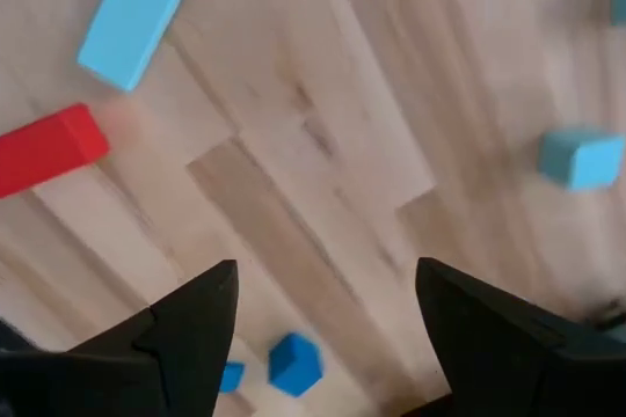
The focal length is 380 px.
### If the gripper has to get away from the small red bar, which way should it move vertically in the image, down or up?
Down

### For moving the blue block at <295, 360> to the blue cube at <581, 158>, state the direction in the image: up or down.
Up

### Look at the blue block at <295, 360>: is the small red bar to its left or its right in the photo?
Left

